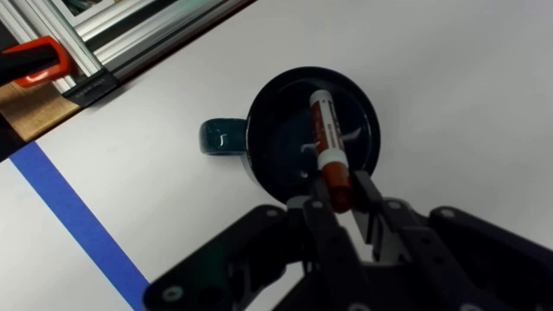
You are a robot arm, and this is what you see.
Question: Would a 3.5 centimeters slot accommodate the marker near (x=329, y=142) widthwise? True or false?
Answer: true

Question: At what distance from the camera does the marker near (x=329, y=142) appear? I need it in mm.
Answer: 190 millimeters

